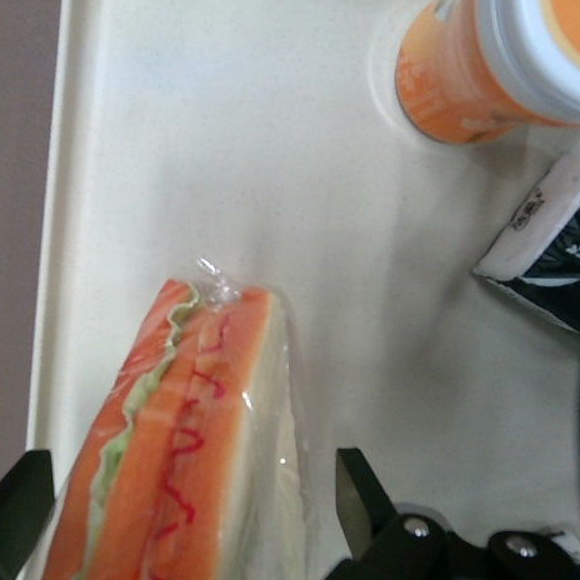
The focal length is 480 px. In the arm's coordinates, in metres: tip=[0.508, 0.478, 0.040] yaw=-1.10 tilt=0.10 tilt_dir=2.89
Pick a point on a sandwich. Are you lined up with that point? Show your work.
Sandwich: at (186, 450)
Spot straight below the gripper: (213, 394)
Offset right in the picture ≈ 0.001 m
Offset up in the picture ≈ 0.018 m, ignoring height (the point only appears below the landing spot because of the viewpoint)
Picture right, in the arm's axes = (cos(yaw), sin(yaw)) = (cos(-1.10), sin(-1.10)) = (0.454, -0.891)
Picture up, in the arm's axes = (-sin(yaw), cos(yaw)) = (0.891, 0.454)
Move = offset right × picture right + offset up × picture up = 0.001 × (0.454, -0.891) + 0.018 × (0.891, 0.454) = (0.016, 0.007) m
New position = tip + move = (0.508, 0.478) + (0.016, 0.007) = (0.524, 0.485) m
Length of the move = √(0.016² + 0.007²) = 0.017 m
Lined up (within 0.02 m)? 0.017 < 0.02, so yes
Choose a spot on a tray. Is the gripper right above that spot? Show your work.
Tray: at (200, 150)
Spot straight below the gripper: (213, 394)
Offset right in the picture ≈ -0.001 m
Offset up in the picture ≈ 0.097 m
Picture right, in the arm's axes = (cos(yaw), sin(yaw)) = (cos(-1.10), sin(-1.10)) = (0.454, -0.891)
Picture up, in the arm's axes = (-sin(yaw), cos(yaw)) = (0.891, 0.454)
Move = offset right × picture right + offset up × picture up = -0.001 × (0.454, -0.891) + 0.097 × (0.891, 0.454) = (0.086, 0.045) m
New position = tip + move = (0.508, 0.478) + (0.086, 0.045) = (0.594, 0.523) m
Length of the move = √(0.086² + 0.045²) = 0.097 m
Lined up (within 0.02 m)? 0.097 ≥ 0.02, so no
